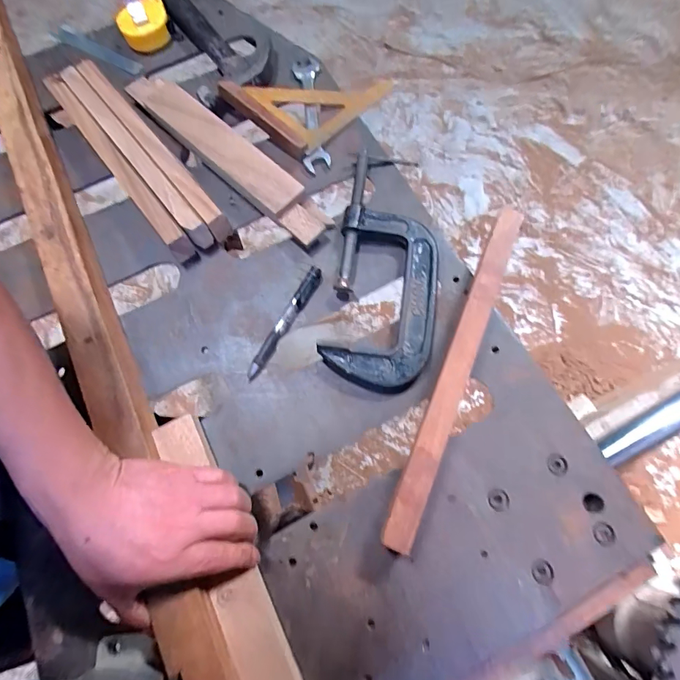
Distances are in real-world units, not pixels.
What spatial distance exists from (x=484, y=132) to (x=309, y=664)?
1707 mm

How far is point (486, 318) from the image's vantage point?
15.13 inches

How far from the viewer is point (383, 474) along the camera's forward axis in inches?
15.55

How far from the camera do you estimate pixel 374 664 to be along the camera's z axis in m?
0.345

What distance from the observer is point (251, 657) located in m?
0.337

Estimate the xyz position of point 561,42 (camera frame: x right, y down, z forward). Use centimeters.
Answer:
(94.4, -126.6, 175.1)

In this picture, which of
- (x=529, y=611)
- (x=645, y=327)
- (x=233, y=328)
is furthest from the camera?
(x=645, y=327)

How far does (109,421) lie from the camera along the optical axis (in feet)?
1.223

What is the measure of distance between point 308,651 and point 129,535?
17.7 centimetres

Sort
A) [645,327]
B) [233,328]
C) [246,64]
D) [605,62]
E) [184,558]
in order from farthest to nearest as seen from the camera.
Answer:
[605,62] > [645,327] > [246,64] > [233,328] > [184,558]

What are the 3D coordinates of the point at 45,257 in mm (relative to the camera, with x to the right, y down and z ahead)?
(-303, -85, 433)

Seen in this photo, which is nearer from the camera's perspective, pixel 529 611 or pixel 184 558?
pixel 184 558

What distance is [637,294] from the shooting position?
1298 millimetres

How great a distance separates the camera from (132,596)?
0.321 metres

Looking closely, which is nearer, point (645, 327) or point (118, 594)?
point (118, 594)

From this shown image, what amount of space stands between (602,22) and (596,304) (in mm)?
1544

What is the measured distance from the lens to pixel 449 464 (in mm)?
391

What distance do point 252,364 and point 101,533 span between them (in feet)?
0.598

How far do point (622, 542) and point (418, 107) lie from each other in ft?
5.257

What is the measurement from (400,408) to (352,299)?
12.5cm

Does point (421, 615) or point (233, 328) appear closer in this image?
point (421, 615)

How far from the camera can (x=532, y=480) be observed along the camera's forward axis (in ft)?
1.256

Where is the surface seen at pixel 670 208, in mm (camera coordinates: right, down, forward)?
(1125, -447, 1404)
